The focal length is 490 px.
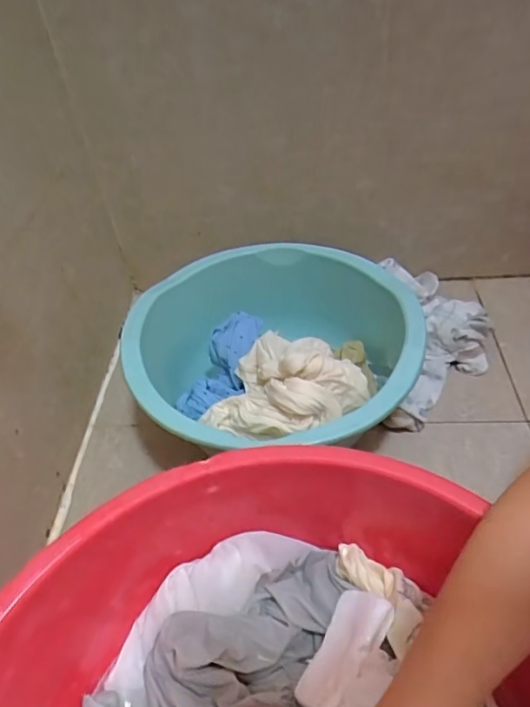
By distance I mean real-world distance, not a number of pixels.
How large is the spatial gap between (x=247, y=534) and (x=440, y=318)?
458mm

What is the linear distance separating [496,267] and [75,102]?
2.432 feet

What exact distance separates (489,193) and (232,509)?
655 mm

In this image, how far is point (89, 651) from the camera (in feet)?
1.529

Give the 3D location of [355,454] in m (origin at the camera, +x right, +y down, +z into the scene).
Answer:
(0.081, 0.091, 0.439)

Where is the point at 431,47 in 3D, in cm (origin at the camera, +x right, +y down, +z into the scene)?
(21.8, -40.2, 64.5)

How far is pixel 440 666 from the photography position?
0.284 m

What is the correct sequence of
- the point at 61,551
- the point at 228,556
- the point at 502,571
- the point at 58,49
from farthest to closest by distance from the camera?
the point at 58,49 > the point at 228,556 > the point at 61,551 > the point at 502,571

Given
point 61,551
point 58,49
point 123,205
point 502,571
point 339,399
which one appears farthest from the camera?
point 123,205

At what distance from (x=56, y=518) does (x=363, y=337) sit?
0.484 m

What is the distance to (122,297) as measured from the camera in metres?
0.860

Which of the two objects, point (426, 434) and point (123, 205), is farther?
point (123, 205)

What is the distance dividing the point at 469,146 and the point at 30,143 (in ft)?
2.013

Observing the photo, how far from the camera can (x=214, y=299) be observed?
29.36 inches

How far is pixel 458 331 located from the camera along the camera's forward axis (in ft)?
2.443

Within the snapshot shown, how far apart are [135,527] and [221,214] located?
554 mm

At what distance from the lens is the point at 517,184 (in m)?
0.790

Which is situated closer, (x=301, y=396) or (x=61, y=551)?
(x=61, y=551)

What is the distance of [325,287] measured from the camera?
712 mm

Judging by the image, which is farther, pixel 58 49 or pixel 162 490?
pixel 58 49

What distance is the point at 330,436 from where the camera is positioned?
19.92 inches

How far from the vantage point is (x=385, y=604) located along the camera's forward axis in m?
0.439

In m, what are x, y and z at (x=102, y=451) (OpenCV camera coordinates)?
(-0.232, 0.139, 0.699)
